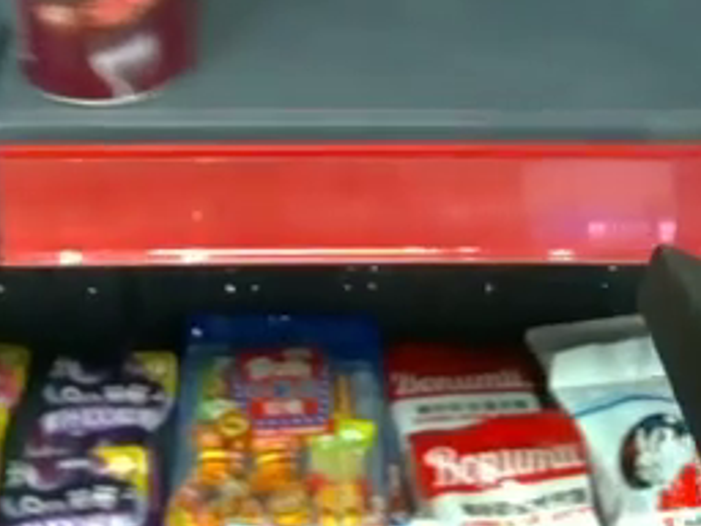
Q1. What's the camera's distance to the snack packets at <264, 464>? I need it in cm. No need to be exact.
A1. 64

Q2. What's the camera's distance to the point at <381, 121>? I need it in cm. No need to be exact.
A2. 30

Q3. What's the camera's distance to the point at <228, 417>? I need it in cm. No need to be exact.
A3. 67

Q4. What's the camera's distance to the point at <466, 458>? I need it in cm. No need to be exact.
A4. 66

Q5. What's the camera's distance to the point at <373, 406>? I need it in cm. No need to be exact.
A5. 70

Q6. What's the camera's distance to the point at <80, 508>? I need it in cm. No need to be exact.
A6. 62

